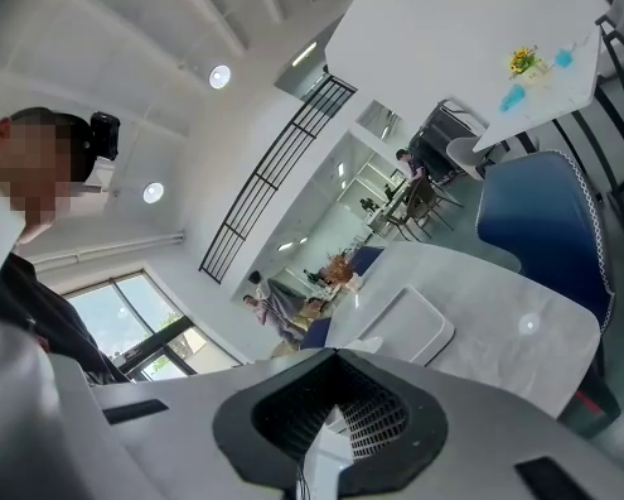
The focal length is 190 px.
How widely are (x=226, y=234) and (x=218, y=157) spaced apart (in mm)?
1904

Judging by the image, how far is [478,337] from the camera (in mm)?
218

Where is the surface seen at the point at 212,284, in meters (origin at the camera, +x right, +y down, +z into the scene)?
(-2.625, 0.890, 4.754)

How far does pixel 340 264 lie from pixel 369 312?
37.9 cm

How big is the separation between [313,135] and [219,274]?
4151mm

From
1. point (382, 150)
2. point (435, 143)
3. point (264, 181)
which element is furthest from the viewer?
point (264, 181)

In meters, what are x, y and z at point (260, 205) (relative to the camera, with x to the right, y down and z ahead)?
(-1.222, -1.049, 4.418)

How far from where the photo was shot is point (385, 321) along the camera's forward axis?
20.21 inches

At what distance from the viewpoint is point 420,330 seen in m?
0.35

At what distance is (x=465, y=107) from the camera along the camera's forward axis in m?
1.78

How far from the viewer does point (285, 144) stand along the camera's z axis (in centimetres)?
406.4

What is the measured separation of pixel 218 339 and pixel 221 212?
2943 mm

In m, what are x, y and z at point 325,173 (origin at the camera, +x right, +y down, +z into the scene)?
(0.311, -1.848, 4.438)

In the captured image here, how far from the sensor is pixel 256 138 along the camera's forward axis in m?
4.10

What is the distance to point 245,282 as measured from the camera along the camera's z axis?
5.03 metres

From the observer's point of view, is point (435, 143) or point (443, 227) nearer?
point (443, 227)

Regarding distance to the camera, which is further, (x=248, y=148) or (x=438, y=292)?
(x=248, y=148)

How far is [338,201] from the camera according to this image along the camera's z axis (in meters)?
5.60

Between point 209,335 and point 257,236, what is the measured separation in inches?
97.75

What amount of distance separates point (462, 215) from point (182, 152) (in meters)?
6.02

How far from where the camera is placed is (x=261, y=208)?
443.0 cm

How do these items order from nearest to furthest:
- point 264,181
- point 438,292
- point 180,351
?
point 438,292, point 180,351, point 264,181

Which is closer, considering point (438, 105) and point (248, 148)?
point (438, 105)
